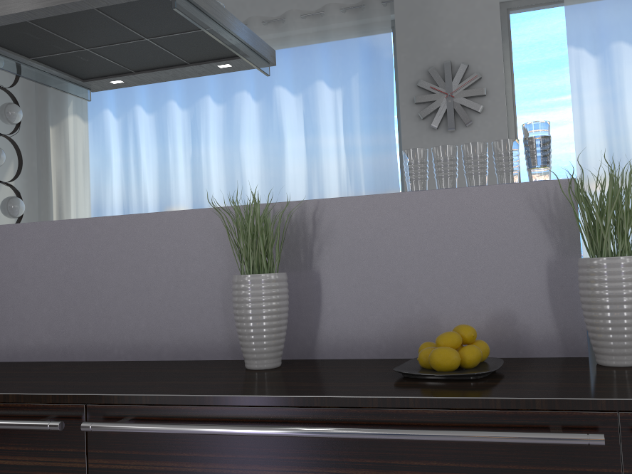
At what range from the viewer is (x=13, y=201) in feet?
14.9

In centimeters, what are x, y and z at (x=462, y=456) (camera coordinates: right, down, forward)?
(27, 41, 117)

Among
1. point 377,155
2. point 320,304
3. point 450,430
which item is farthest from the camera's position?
point 377,155

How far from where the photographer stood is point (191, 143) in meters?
5.19

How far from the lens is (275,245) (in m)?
1.81

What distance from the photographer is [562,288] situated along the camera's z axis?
61.7 inches

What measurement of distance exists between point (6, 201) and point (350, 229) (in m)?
3.61

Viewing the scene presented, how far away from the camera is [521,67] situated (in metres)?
4.63

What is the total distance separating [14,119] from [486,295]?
13.3ft

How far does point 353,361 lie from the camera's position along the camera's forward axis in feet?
5.54

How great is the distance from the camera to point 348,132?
15.7 ft

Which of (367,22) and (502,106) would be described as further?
(367,22)

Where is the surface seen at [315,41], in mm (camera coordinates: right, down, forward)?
(-2, -1536, 4951)

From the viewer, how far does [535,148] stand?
1613 millimetres

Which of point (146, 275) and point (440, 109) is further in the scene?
point (440, 109)

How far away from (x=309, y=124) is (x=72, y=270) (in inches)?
123

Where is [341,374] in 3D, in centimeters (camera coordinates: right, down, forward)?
(6, 33, 149)

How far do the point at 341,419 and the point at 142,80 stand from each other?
88.9 inches

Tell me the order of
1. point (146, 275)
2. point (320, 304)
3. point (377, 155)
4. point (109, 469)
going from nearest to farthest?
point (109, 469), point (320, 304), point (146, 275), point (377, 155)

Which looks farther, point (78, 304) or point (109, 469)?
point (78, 304)

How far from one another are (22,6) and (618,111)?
370 centimetres

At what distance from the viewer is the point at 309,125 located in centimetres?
489

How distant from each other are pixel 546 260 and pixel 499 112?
305 centimetres
